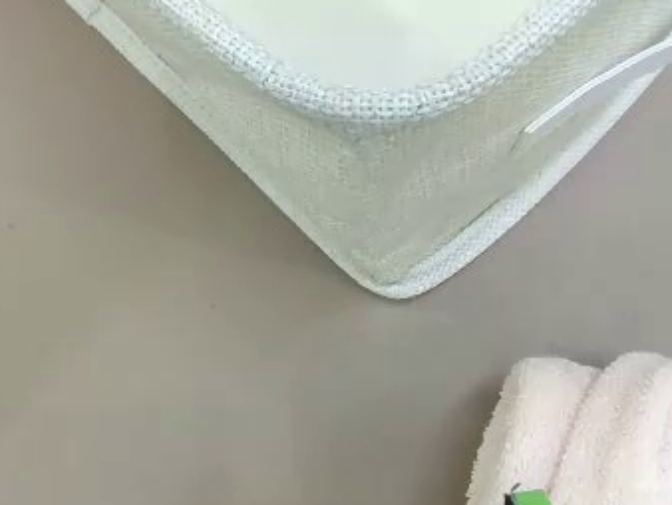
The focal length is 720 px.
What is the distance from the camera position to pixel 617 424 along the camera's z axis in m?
0.165

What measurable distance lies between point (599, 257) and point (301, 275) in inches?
4.21

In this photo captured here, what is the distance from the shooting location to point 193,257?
0.258 meters

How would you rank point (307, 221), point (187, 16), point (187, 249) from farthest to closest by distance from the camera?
point (187, 249) > point (307, 221) > point (187, 16)

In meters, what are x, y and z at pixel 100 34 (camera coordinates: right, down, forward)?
(-0.095, -0.093, 0.281)

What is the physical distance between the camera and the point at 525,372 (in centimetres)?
18.5

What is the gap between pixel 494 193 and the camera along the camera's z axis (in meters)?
0.216

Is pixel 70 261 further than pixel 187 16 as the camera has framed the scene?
Yes

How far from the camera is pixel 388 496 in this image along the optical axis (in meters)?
0.236

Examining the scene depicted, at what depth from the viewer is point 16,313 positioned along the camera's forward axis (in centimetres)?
26.0

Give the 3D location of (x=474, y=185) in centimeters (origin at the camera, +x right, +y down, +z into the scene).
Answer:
(3.7, -1.8, 18.7)

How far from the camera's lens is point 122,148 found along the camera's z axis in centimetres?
26.9

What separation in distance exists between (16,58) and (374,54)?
0.152 m

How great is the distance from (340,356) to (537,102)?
4.97 inches

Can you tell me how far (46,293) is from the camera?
0.261 metres

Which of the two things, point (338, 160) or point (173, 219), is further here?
point (173, 219)

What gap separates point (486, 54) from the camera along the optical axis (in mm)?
116

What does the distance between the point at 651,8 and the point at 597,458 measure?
107 mm

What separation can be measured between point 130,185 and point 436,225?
12.4cm

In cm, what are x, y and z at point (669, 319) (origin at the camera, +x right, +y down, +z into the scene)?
(12.0, 2.1, 24.0)

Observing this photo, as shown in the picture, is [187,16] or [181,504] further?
[181,504]

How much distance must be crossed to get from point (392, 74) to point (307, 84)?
0.153 metres

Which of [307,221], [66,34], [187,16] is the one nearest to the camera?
[187,16]
